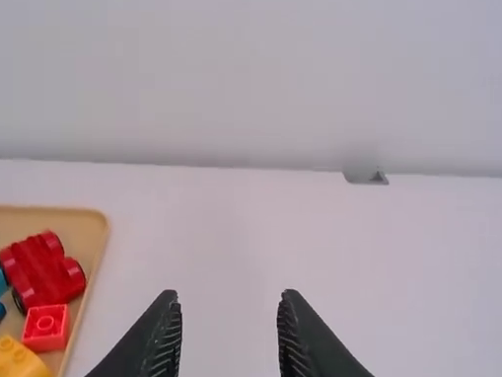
To grasp the red block, what opening width is needed, in cm? Just the number.
3.6
How far into the scene is the red block, counting from the camera, in cm? Just the number.
32.1
